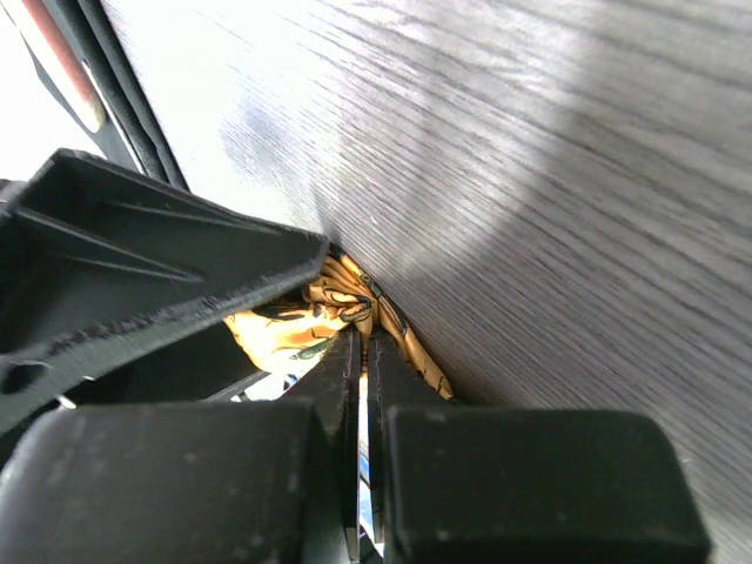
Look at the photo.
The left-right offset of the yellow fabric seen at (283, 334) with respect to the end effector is 26 mm to the left.
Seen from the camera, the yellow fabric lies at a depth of 140 mm.
